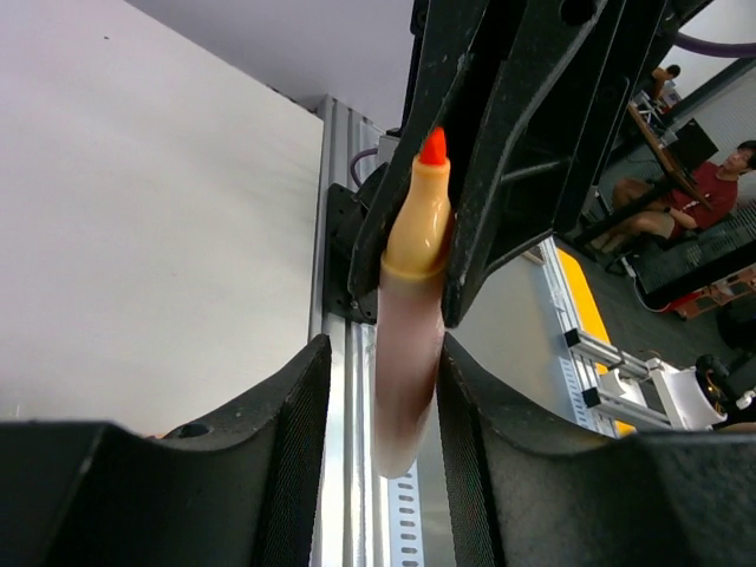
How far do I need to slide sideways to line up with the orange pen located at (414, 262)? Answer: 8mm to the right, roughly.
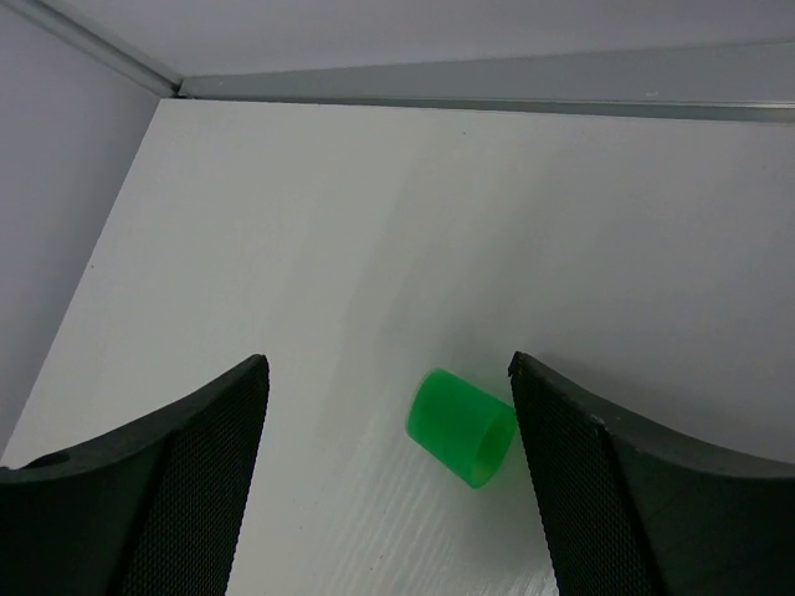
How far do I need to slide sideways to line up with the green cap? Answer: 22mm to the right, roughly.
